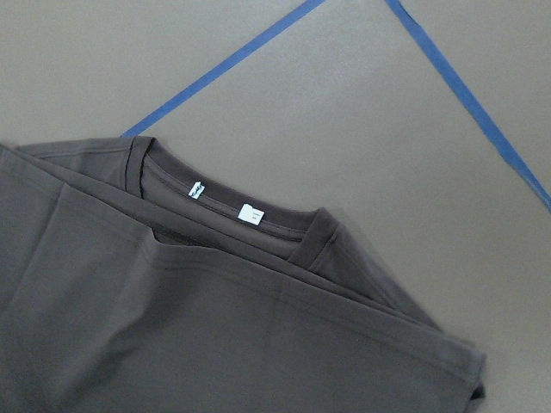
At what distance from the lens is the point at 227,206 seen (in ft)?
1.09

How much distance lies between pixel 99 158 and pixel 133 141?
1.49 inches

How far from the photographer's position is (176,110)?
1.166ft

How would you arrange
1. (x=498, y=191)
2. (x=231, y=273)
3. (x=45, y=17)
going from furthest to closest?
(x=45, y=17) > (x=231, y=273) > (x=498, y=191)

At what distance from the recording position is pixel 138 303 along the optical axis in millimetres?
333

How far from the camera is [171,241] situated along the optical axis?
0.34 metres

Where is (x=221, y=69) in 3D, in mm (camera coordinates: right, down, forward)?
(-48, -119, 349)

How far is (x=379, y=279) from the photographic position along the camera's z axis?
296mm

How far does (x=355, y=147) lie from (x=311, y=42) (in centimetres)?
9.8

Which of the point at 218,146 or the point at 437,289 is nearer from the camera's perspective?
the point at 437,289

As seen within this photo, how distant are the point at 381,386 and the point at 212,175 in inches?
8.29

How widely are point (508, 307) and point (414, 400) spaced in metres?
0.09

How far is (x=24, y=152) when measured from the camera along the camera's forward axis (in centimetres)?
39.1

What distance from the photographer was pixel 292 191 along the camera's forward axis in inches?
12.67

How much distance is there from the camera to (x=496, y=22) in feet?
0.97

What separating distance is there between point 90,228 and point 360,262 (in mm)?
241

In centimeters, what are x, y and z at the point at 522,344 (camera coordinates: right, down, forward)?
(16.7, 9.5, 26.9)

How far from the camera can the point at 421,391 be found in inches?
11.00

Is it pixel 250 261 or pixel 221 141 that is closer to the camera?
pixel 250 261

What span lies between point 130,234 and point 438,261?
0.25 m

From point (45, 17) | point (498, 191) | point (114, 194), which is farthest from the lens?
point (45, 17)

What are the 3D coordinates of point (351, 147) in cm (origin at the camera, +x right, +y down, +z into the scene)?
(5.9, -4.6, 31.4)
